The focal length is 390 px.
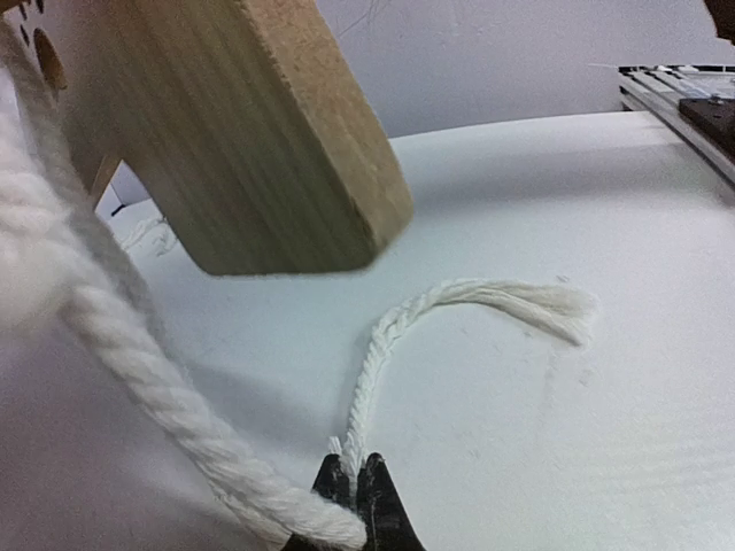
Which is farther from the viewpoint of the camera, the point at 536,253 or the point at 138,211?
the point at 138,211

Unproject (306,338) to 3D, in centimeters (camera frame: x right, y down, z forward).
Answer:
(-2.4, 3.2, 18.1)

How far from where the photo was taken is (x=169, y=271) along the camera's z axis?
291mm

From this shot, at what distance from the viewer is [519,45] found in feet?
1.03

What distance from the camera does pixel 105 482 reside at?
0.14 meters

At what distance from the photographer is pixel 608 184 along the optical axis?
0.20 metres

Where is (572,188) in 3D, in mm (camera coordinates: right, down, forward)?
(130, -49, 211)

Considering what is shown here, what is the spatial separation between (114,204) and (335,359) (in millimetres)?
612

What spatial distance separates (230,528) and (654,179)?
0.930 ft

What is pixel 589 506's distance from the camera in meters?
0.08

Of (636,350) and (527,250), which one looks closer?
(636,350)

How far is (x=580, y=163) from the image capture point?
23.2 centimetres

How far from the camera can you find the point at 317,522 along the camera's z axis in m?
0.06

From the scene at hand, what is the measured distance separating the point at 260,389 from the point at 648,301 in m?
0.17

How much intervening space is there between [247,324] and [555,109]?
0.35m

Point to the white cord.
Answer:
[396,327]

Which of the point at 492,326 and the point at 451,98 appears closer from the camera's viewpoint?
the point at 492,326

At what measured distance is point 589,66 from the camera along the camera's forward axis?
0.994ft
